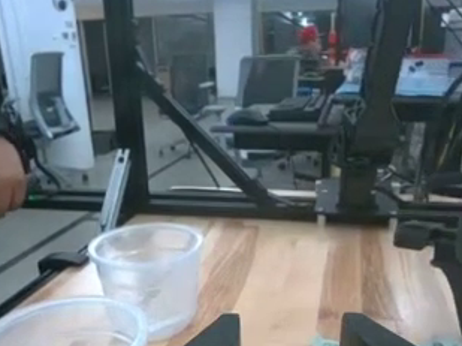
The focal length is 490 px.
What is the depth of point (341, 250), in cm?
65.3
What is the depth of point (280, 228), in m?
0.743
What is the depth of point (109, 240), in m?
0.473
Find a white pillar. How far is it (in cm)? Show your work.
Pixel: (235, 8)
Opposite edges: (214, 39), (253, 39)
Span in pixels = 253 - 214 = 39 px
True span ≈ 31.3 cm
Distance from the camera = focal length · true span / span in pixels = 490 · 31.3 / 39 = 393.3 cm
